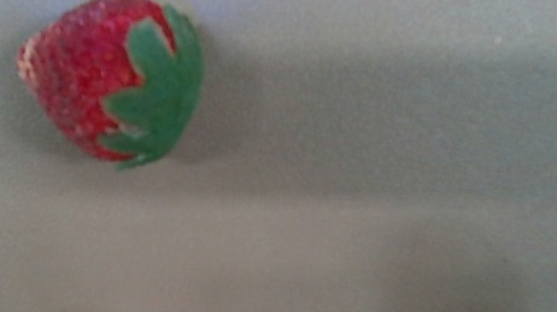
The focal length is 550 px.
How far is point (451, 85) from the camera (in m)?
0.117
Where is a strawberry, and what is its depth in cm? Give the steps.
Pixel: (115, 72)
Edges: (76, 9), (173, 146)
Size in pixels = √((173 - 76)² + (146 - 9)²) = 168 px
Real size ≈ 2.9 cm
Depth = focal length × real size / size in pixels = 550 × 2.9 / 168 = 9.5 cm
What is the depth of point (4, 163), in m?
0.123
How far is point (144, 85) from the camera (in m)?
0.093
